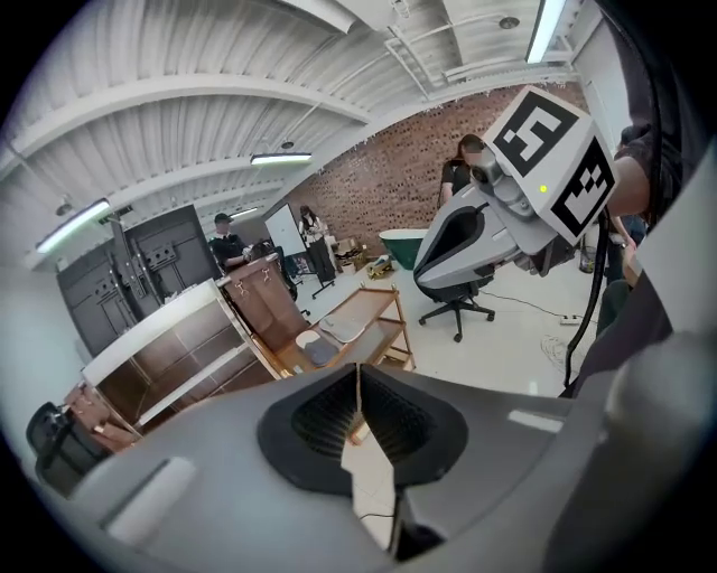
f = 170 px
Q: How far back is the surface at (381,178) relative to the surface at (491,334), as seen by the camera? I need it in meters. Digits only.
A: 1.71
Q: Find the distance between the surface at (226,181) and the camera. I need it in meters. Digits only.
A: 2.89
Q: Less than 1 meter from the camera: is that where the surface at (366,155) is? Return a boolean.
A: false
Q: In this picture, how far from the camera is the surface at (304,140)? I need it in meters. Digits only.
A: 2.67
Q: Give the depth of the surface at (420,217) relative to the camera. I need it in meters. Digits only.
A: 2.82
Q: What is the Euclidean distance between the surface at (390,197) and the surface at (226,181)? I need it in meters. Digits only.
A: 3.63
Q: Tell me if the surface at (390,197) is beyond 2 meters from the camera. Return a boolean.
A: true
